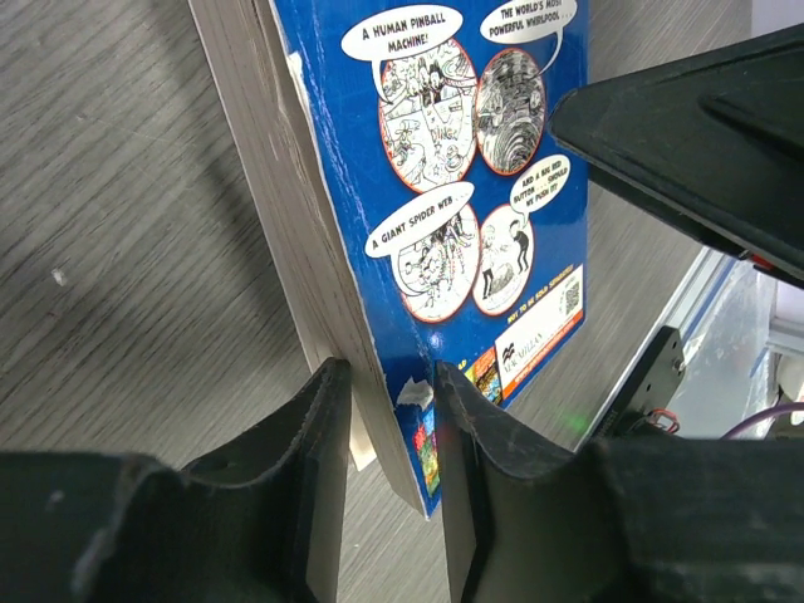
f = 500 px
How far apart are the jaw tips and the book at pixel (427,163)?
The fingertips are 59 millimeters from the book at pixel (427,163).
